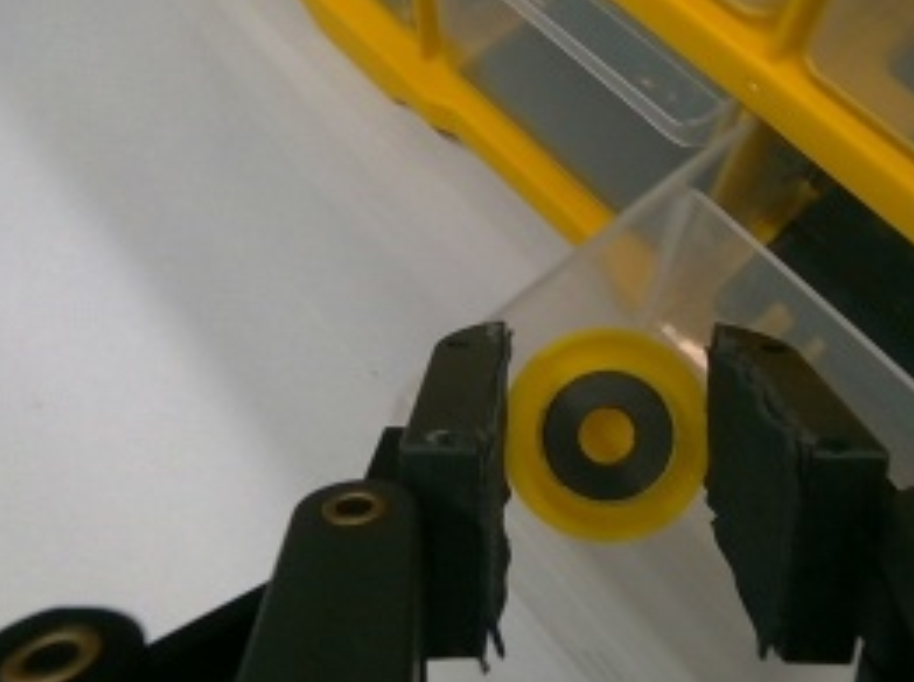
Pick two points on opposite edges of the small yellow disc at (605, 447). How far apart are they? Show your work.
Physical size ≈ 2.5 cm
Edge pixels: (605, 330), (605, 540)
Apparent size = 540 − 330 = 210 px
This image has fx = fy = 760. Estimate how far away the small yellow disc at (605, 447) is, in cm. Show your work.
Depth = focal length × physical size / apparent size = 760 × 2.5 / 210 = 9.0 cm
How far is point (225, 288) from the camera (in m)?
0.256
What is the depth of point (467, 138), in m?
0.268
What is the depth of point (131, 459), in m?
0.231
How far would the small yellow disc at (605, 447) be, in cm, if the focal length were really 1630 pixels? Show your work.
Depth = focal length × physical size / apparent size = 1630 × 2.5 / 210 = 19.4 cm
